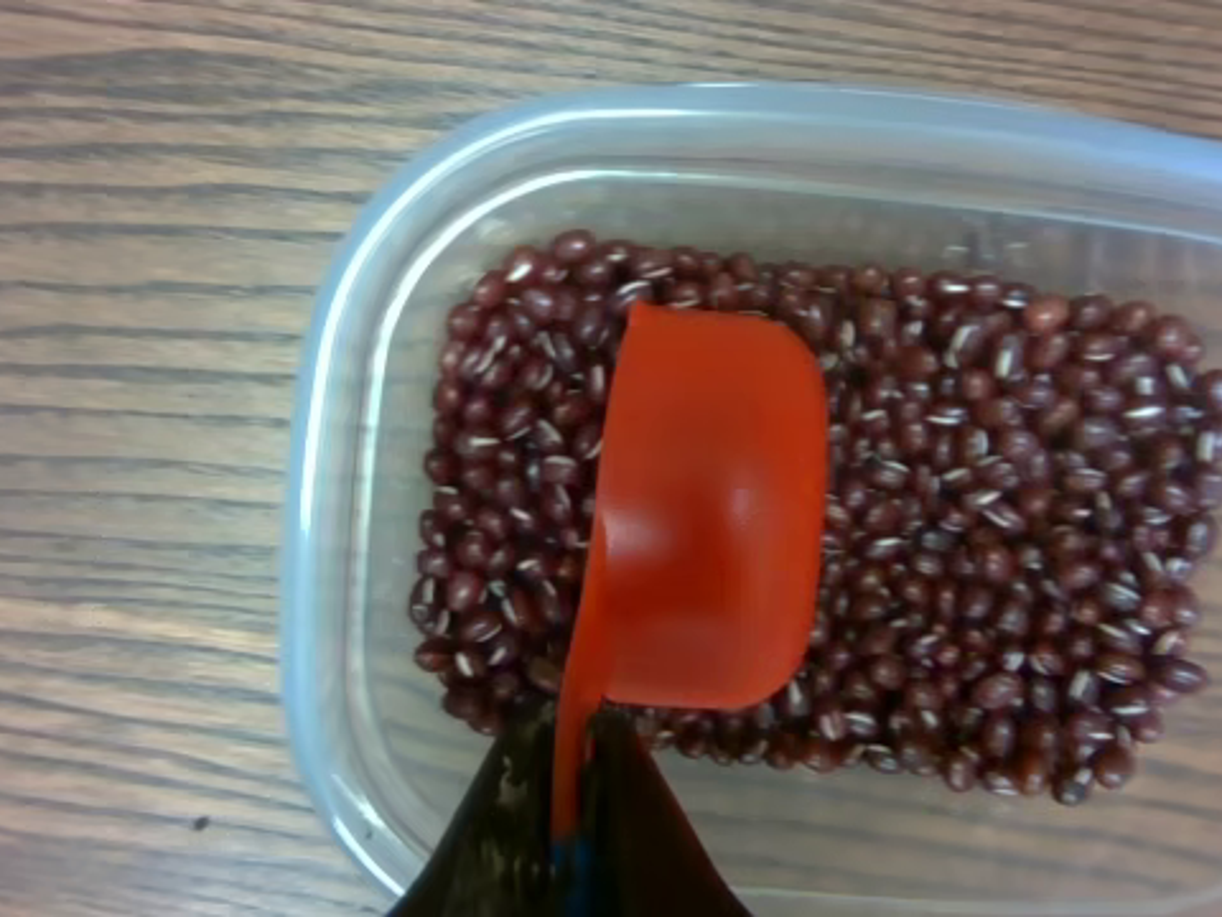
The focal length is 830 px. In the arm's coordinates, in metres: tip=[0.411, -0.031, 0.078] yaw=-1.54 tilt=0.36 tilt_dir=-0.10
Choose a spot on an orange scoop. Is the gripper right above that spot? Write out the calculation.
Orange scoop: at (706, 531)
Going straight down, the gripper lands at: (577, 646)
Offset right in the image ≈ 0.016 m
Offset up in the image ≈ 0.025 m
Image right, in the arm's axes = (cos(yaw), sin(yaw)) = (cos(-1.54), sin(-1.54)) = (0.031, -1.000)
Image up, in the arm's axes = (-sin(yaw), cos(yaw)) = (1.000, 0.031)
Move = offset right × image right + offset up × image up = 0.016 × (0.031, -1.000) + 0.025 × (1.000, 0.031) = (0.025, -0.015) m
Target = tip + move = (0.411, -0.031) + (0.025, -0.015) = (0.436, -0.046) m
Distance to move = √(0.025² + (-0.015)²) = 0.029 m
Lined up (within 0.02 m)? 0.029 ≥ 0.02, so no
